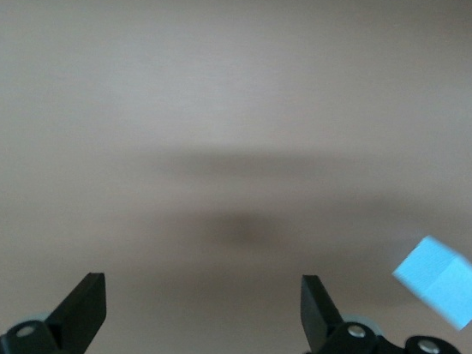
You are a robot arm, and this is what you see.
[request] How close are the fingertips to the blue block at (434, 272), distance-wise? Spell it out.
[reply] Thirty-three centimetres.
